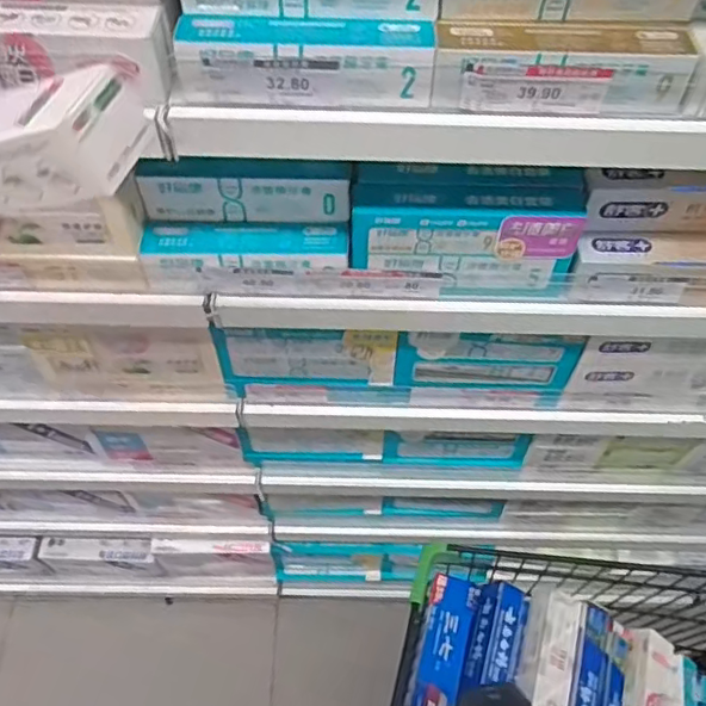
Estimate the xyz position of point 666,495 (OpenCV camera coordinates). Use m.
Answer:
(0.529, 0.241, 1.112)

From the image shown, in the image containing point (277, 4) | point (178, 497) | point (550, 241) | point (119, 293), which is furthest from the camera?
point (178, 497)

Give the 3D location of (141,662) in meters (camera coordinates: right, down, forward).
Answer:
(-0.459, 0.672, 1.434)

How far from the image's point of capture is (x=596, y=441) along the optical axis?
96.7cm

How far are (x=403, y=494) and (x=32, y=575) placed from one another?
0.78 metres

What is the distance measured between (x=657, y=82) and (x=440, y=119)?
0.535ft

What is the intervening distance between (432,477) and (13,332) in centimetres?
65.0

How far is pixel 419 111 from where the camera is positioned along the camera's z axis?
533 mm

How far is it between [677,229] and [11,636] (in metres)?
1.46

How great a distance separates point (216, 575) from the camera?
4.411ft

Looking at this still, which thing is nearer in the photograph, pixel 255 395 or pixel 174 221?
pixel 174 221

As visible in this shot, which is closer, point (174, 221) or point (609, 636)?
point (174, 221)

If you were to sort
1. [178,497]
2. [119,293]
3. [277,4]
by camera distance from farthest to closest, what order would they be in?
[178,497], [119,293], [277,4]

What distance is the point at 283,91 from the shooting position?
51.6 centimetres

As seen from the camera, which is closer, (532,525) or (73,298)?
(73,298)

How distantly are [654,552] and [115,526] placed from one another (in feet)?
3.34

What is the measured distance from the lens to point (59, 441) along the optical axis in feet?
3.28

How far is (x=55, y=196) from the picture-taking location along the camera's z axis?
2.059 ft

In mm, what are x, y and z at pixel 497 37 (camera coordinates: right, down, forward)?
(108, -234, 501)

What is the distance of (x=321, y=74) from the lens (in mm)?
506

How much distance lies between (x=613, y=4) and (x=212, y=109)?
1.025 feet

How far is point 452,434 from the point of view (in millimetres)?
968

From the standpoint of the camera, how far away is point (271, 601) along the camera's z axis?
1.47 metres
